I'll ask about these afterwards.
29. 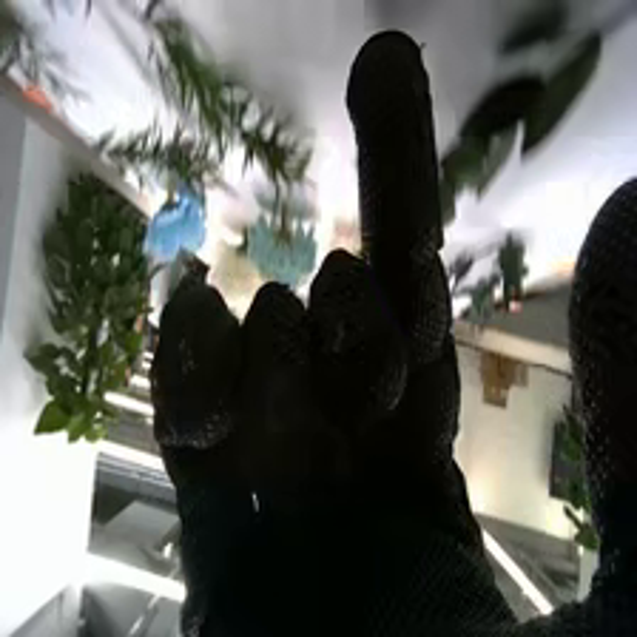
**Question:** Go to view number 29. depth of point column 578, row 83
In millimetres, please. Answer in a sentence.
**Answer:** That's 88 mm.

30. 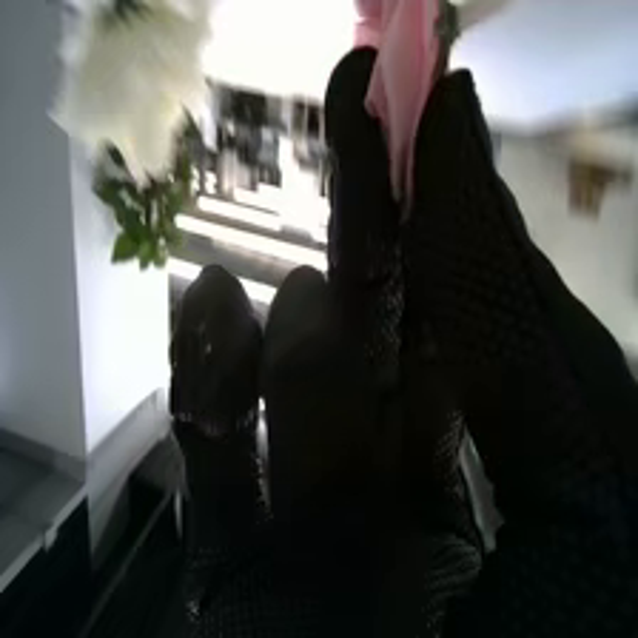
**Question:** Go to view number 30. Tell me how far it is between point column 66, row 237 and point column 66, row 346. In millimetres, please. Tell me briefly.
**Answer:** 489 mm or so.

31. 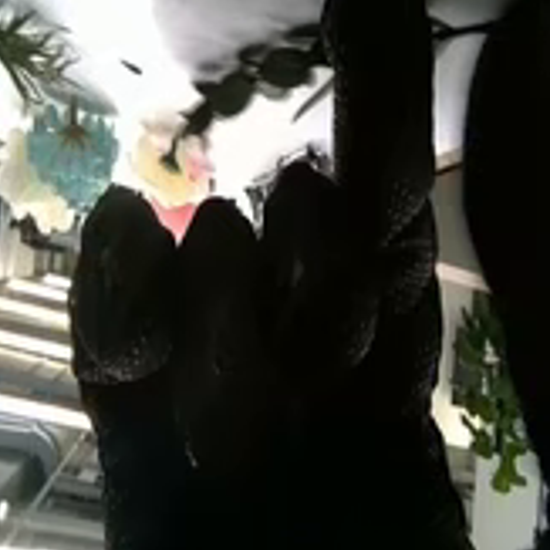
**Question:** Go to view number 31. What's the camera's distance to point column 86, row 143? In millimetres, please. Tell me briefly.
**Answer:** About 212 mm.

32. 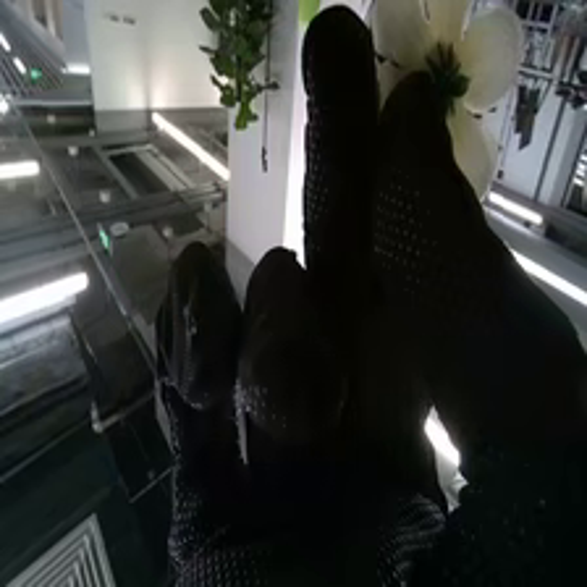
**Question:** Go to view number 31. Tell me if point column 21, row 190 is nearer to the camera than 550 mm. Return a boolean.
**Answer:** true

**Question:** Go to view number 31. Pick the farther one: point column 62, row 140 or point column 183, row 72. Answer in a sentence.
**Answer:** My answer is point column 62, row 140.

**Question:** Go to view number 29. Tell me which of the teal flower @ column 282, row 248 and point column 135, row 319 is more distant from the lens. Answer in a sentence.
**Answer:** Point column 135, row 319 lies farther out.

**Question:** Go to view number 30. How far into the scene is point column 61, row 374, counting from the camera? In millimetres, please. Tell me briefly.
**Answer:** Roughly 2579 mm from the viewpoint.

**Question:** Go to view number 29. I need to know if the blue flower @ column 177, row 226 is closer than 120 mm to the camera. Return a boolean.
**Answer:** false

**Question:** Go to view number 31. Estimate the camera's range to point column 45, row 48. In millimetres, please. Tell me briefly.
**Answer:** About 146 mm from the camera.

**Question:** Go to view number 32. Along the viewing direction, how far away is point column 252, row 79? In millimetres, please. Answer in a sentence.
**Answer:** I'd say 2599 mm.

